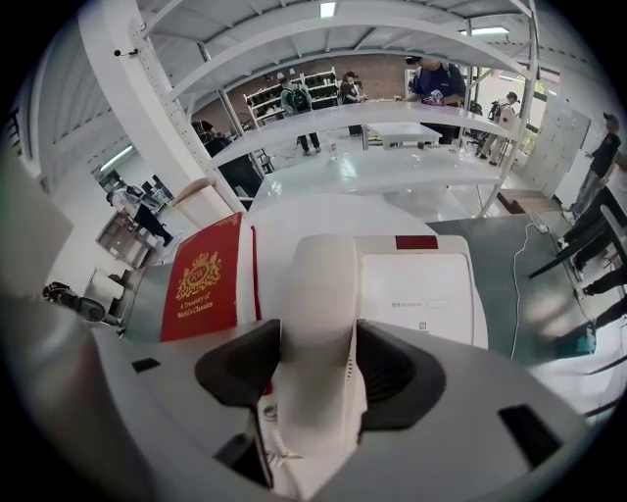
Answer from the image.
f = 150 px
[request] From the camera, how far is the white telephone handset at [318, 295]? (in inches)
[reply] 3.5
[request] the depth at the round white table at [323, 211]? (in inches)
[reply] 10.4
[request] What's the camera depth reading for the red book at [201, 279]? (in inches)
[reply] 7.2
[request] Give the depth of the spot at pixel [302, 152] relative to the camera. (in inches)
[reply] 120.4
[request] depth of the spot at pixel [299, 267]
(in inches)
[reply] 4.0
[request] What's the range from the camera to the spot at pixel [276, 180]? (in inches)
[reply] 45.0
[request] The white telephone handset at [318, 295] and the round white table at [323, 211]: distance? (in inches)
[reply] 7.9
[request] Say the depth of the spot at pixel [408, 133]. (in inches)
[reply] 37.7
